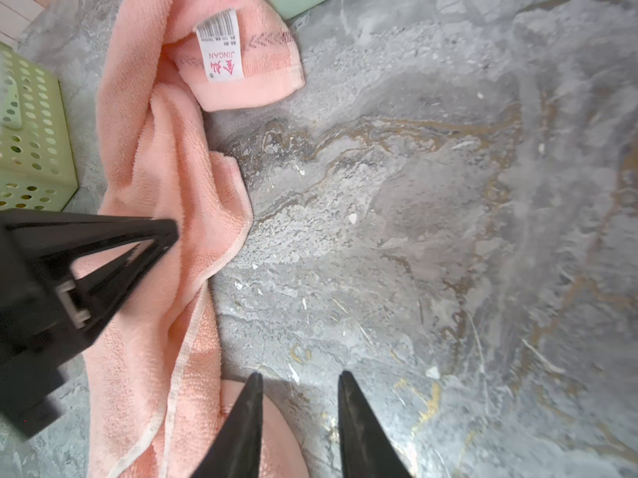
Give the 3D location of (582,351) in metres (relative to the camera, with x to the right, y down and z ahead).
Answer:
(0.109, 0.044, 0.119)

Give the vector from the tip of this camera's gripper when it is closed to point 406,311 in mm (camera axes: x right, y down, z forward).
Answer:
(54, -13, 52)

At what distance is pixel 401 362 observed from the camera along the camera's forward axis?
0.146 m

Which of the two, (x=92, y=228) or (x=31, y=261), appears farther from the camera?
(x=92, y=228)

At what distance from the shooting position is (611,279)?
0.118 meters

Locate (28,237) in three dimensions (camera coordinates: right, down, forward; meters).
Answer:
(-0.133, -0.001, 0.113)

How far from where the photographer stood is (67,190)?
29.6cm

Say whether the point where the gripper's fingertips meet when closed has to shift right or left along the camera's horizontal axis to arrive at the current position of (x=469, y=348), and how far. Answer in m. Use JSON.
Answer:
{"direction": "right", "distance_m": 0.079}

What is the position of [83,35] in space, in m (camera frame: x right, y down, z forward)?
(-0.313, -0.255, 0.330)

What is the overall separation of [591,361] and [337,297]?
4.35 inches

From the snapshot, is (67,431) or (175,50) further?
(67,431)

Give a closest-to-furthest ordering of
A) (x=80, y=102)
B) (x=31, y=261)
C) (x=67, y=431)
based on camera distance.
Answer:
(x=31, y=261) < (x=67, y=431) < (x=80, y=102)

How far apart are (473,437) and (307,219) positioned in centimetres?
13.4

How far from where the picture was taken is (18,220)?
11.8 centimetres

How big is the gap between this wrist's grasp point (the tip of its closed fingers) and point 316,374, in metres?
0.075

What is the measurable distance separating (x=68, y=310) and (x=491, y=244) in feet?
0.683

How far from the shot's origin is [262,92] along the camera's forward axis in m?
0.188

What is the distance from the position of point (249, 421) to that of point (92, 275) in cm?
15.2

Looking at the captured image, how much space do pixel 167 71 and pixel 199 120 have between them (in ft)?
0.132

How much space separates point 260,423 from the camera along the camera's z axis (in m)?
0.082

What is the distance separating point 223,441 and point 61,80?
20.13 inches

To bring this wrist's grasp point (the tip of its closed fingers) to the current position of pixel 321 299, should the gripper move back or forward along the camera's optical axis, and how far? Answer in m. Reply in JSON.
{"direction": "forward", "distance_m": 0.071}

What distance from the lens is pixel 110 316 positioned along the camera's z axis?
0.146 m

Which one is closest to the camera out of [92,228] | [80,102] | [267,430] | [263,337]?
[92,228]

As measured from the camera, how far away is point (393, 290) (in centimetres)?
15.0

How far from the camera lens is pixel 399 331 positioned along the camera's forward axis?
14.7cm

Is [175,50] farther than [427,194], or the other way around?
[175,50]
